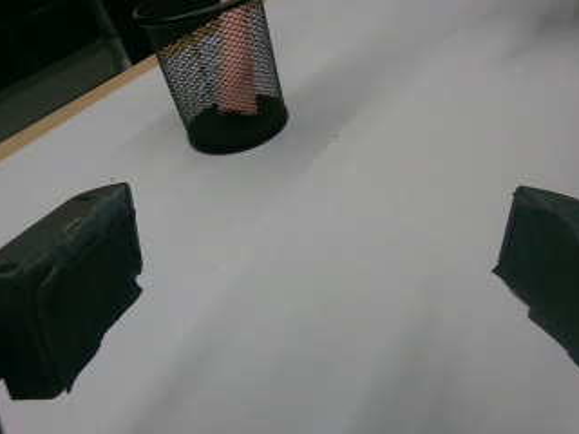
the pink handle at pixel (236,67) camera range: 0.26m
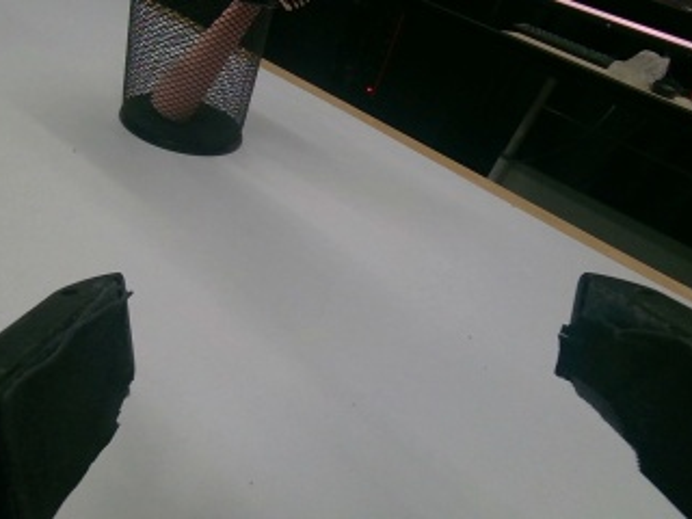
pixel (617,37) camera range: 1.43m
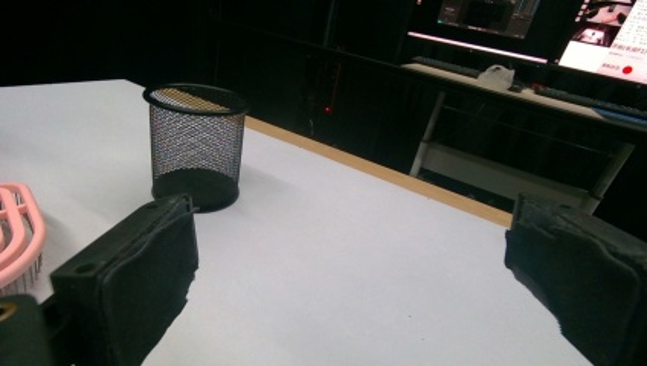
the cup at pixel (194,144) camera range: 0.28m
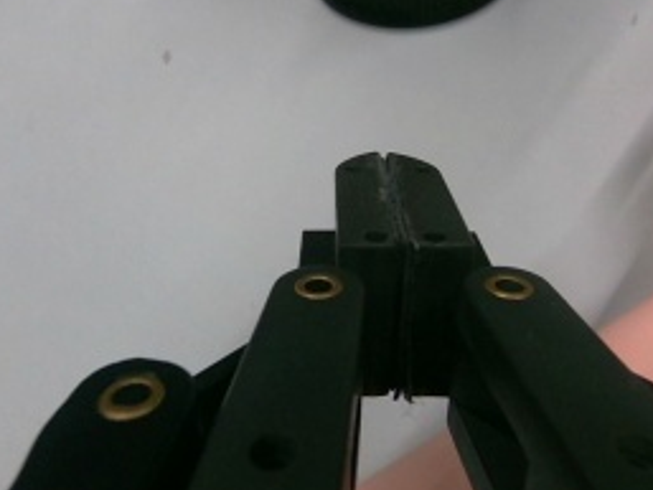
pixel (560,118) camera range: 0.17m
